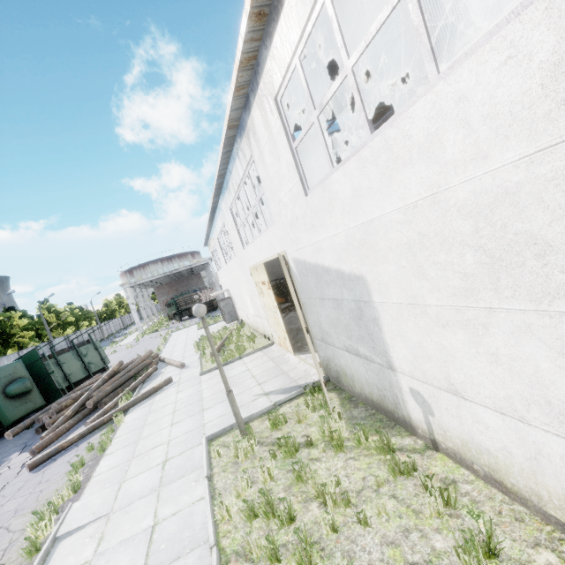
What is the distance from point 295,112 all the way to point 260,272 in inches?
230

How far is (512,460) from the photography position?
3.37 m

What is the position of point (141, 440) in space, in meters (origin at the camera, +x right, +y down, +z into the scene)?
(-4.27, 4.80, 8.56)

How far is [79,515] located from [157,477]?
62.5 inches

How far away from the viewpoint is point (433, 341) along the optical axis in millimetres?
3930

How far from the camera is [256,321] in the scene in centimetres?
1711

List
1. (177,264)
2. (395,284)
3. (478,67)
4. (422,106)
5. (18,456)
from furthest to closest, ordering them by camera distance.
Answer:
(177,264) → (18,456) → (395,284) → (422,106) → (478,67)

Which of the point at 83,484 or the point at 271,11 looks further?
the point at 83,484

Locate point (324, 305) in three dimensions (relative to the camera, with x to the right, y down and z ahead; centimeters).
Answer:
(103, 58, 696)

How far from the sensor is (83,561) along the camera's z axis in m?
4.86

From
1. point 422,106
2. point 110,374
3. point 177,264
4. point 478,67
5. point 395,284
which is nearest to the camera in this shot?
point 478,67

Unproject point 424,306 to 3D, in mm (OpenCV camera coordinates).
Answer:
(1940, 332, 3867)

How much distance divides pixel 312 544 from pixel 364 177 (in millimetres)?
5066

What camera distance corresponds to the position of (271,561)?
3.74 metres

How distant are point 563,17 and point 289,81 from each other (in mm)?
4317

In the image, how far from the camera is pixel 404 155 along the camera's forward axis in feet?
11.0

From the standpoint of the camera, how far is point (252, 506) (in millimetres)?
4508

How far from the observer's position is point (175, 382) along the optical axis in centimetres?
1333

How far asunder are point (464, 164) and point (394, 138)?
0.98 m

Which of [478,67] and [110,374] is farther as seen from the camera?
[110,374]

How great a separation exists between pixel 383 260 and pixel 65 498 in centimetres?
909

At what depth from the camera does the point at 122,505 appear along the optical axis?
595 cm

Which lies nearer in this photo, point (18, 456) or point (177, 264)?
point (18, 456)
